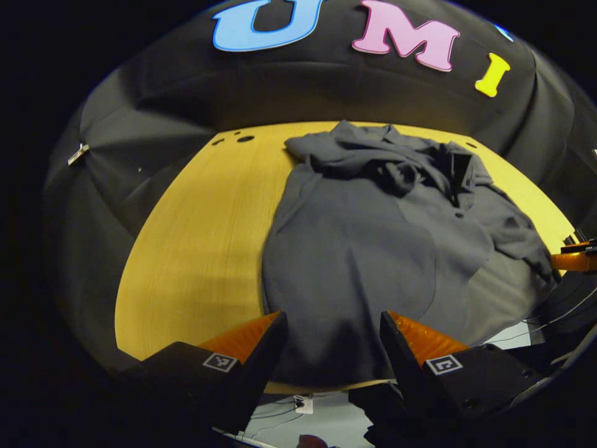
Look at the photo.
camera-nearest of the spot at (284, 147) and the spot at (336, 262):
the spot at (336, 262)
range to the yellow wooden table seen at (201, 248):
25 cm
farther from lens, the spot at (237, 242) or the dark grey buttoned shirt seen at (367, 248):
the spot at (237, 242)
nearest to cam (the spot at (348, 312)|the spot at (168, 244)):
the spot at (348, 312)
the spot at (344, 230) depth beyond the spot at (257, 287):
4 cm
